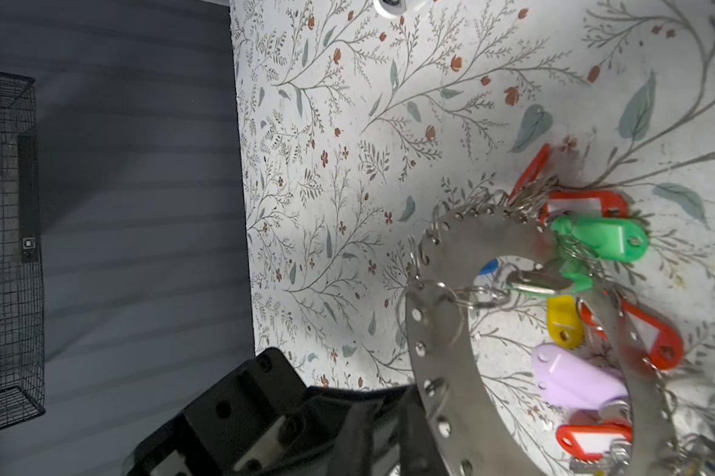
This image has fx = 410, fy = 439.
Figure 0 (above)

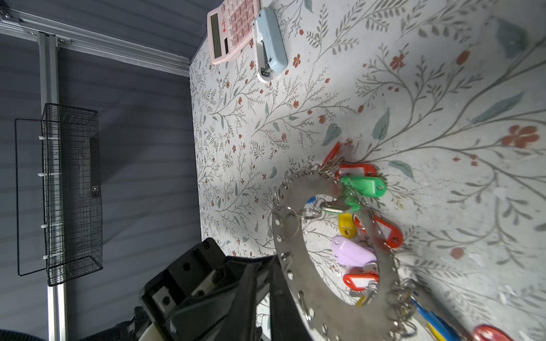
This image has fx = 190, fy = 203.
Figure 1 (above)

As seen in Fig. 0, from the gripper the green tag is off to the right.
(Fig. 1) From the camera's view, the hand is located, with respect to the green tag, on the left.
